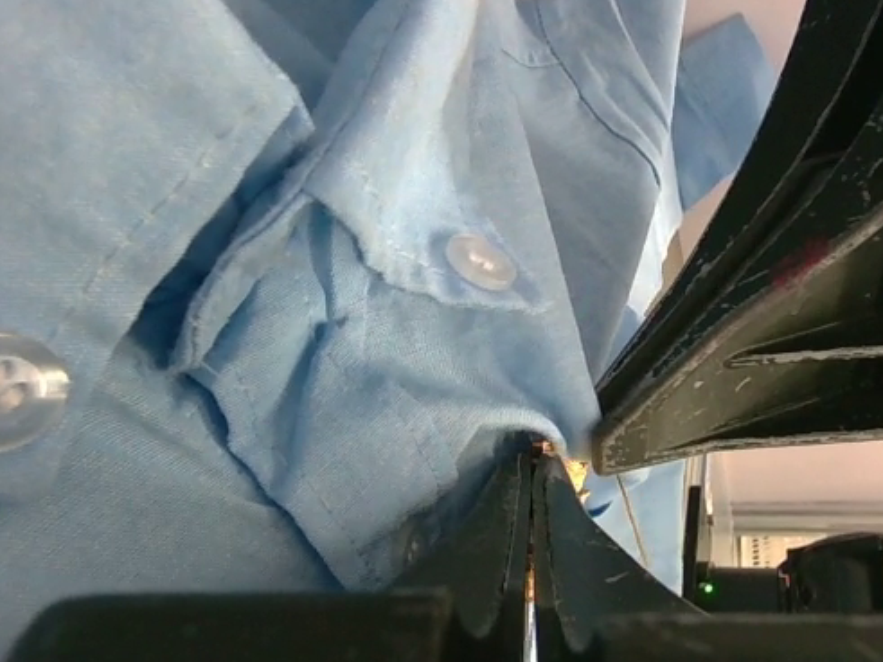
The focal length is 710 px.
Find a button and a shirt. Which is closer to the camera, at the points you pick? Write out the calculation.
Button: pixel (4, 382), depth: about 6.3 cm
Shirt: pixel (315, 209), depth: about 9.6 cm
Depths: 6.3 < 9.6
Answer: button
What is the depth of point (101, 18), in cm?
6.9
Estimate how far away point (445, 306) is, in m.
0.116
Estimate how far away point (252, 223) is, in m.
0.086
